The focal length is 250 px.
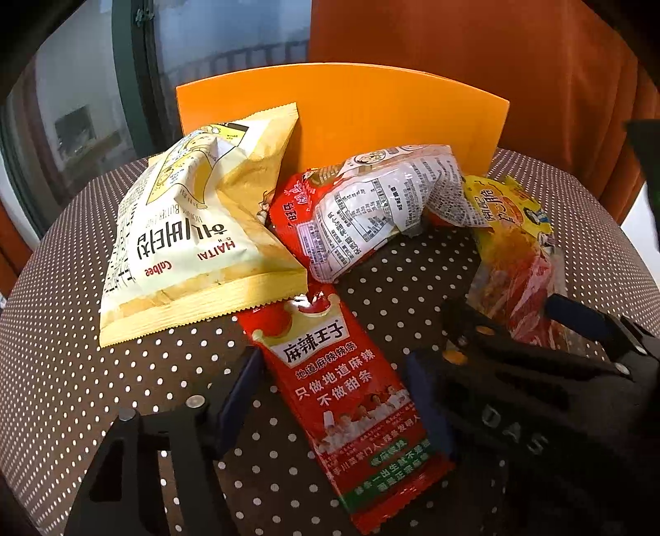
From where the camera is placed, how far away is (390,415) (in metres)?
0.092

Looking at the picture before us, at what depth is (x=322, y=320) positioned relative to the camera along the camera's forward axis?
11.6 cm

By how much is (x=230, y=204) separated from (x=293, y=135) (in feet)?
0.321

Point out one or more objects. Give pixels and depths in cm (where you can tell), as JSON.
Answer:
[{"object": "window", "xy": [103, 103]}, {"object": "yellow chip bag", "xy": [186, 231], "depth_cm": 9.0}, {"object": "brown white-dotted cloth", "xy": [62, 371]}, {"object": "long red spicy-strip packet", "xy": [338, 396], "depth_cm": 9.6}]

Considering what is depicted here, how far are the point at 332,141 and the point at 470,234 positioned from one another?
127mm

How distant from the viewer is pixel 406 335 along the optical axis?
119 mm

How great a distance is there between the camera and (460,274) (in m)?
0.144

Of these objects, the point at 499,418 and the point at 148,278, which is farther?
the point at 148,278

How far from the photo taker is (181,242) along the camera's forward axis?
91 millimetres

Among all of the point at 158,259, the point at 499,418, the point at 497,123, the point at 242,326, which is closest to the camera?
the point at 499,418

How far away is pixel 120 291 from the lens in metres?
0.097

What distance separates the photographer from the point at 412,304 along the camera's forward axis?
0.130 metres

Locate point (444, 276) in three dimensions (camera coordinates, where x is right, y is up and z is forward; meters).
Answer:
(0.066, 0.006, 0.143)

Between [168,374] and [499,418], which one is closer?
[499,418]

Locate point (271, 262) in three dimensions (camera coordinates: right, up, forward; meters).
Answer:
(-0.026, 0.010, 0.103)

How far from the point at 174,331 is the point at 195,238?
57mm

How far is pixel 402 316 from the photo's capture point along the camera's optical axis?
12.5 cm

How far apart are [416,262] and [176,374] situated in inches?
5.80
